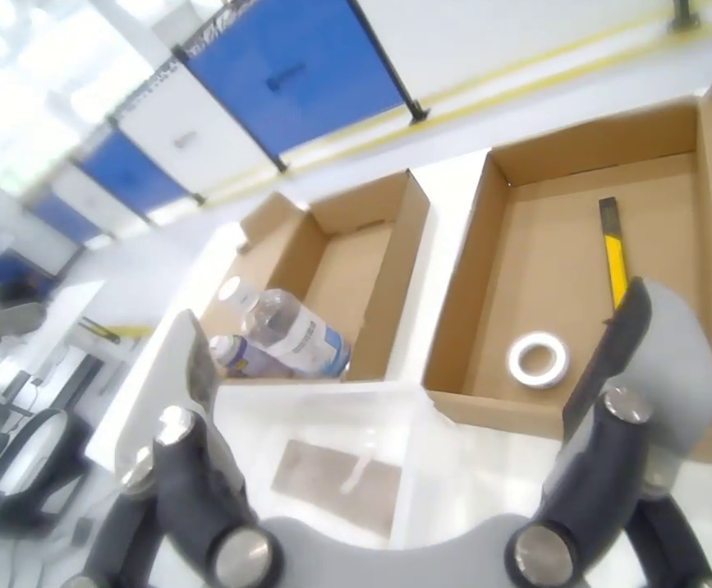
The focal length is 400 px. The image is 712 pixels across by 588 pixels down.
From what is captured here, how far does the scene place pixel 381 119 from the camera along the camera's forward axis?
273.4 cm

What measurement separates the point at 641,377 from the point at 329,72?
9.614 ft

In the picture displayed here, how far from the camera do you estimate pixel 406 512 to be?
1.100ft

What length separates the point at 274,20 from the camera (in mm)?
2433

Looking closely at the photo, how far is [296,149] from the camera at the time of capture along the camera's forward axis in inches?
129.40

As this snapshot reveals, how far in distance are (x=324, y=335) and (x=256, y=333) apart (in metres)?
0.07

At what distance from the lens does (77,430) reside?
2.40 metres

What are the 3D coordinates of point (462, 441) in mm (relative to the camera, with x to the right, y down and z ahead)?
(97, 136, 354)

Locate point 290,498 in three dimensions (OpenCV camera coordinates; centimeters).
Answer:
(-7.4, 22.7, 44.8)

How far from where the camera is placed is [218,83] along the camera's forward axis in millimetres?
2988

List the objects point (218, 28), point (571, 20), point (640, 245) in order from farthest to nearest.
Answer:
point (218, 28)
point (571, 20)
point (640, 245)

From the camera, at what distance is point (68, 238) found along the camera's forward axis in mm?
5327

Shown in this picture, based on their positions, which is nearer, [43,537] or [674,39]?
[674,39]

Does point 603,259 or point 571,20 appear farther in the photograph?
point 571,20

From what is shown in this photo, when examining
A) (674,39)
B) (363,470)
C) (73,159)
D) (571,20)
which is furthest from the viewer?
(73,159)

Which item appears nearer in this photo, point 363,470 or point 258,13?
point 363,470

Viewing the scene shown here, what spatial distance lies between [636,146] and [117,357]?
3446 mm

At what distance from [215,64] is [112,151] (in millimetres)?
1757

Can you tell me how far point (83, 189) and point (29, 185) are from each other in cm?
82.8

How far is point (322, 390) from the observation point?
14.96 inches

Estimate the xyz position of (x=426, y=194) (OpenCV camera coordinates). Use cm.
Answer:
(10.7, -15.5, 60.7)

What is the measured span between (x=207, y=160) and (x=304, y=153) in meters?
0.99

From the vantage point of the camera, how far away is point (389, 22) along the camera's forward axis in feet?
7.08
